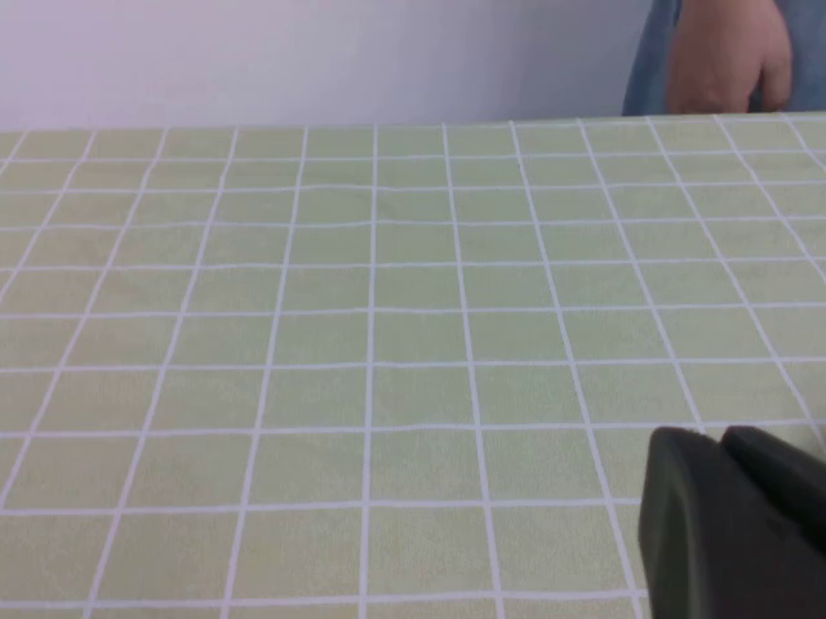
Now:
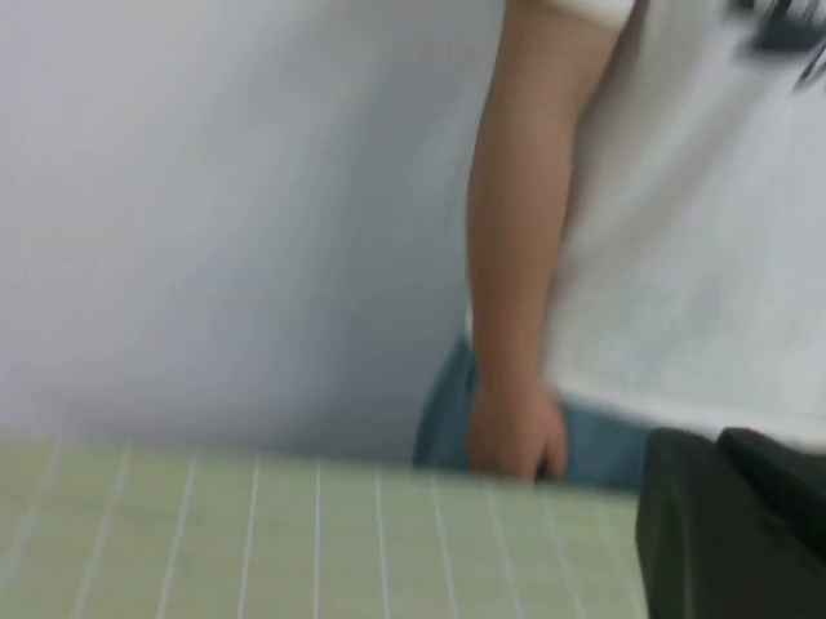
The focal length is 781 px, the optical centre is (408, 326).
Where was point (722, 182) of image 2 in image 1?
out of view
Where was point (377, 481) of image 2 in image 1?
[579, 118]
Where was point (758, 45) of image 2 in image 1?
out of view
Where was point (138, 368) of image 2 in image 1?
[301, 101]
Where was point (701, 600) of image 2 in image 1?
on the gripper
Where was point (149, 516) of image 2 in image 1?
[338, 166]
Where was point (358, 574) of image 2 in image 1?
[575, 191]
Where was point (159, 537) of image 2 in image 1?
[352, 179]
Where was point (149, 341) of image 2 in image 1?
[306, 66]
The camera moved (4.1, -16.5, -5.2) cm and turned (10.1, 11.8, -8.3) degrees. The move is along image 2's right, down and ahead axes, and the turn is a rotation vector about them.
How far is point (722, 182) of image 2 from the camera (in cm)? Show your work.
Match in image 1: out of view, so can't triangulate
Depth by eye ≈ 61.2 cm
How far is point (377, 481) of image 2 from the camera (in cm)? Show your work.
Match in image 1: (579, 118)
Lens distortion: small
With the camera's turn undone = (579, 118) rotated by (-10.1, -11.8, 8.3) degrees = (430, 277)
Parallax in y = 277 - 481 = -204 px
Pixels from centre = 277 - 326 = -49 px
Depth = (focal length * move down - pixels from centre * move ahead) / parallax = (781 * (-16.5) - (-49) * (-5.2)) / (-204) = (-12886.5 - 254.8) / (-204) = -13141.3 / (-204) = 64.4 cm
